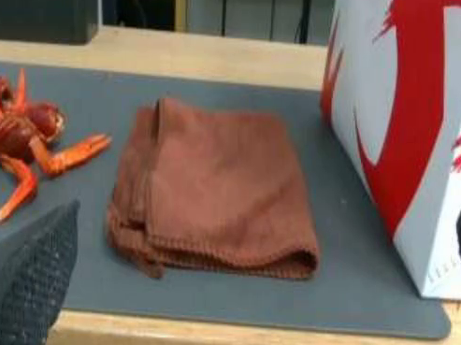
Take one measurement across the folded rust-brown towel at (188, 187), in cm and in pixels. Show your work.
Physical size ≈ 14.7 cm
Edge pixels: (114, 186), (307, 190)
Size in the image = sqrt((307 - 114)^2 + (190 - 186)^2) = 193 px
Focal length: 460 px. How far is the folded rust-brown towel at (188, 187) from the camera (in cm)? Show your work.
Depth = focal length * physical size / size in the image = 460 * 14.7 / 193 = 35.0 cm
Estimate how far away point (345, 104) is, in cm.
41.0
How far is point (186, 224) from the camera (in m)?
0.293
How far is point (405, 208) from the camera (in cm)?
30.2
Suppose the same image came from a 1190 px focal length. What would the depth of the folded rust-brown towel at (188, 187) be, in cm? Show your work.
Depth = focal length * physical size / size in the image = 1190 * 14.7 / 193 = 90.6 cm
